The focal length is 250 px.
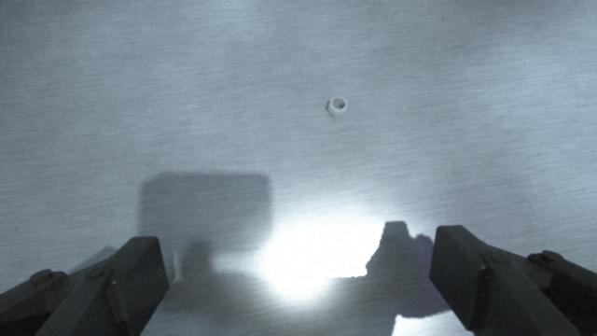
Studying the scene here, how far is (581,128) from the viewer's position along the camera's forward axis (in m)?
0.140

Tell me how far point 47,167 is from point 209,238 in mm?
91

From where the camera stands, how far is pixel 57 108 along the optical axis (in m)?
0.136

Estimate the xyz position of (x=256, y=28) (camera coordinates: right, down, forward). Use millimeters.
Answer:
(-26, -86, 155)

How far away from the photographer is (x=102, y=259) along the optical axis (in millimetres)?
115

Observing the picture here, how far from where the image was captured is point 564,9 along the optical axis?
0.166 meters

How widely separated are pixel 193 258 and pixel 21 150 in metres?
0.107

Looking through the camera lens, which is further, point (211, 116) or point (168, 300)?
point (211, 116)

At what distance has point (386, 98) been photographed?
143 millimetres

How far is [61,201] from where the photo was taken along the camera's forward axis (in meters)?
0.122

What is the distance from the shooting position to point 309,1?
162mm

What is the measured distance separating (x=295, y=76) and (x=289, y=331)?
0.130 metres

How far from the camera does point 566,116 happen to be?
0.468ft

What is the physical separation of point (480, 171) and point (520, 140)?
0.031 m

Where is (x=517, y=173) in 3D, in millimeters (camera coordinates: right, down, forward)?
(115, 3, 132)

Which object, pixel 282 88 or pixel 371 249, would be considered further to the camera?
pixel 282 88

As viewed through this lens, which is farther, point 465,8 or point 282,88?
point 465,8
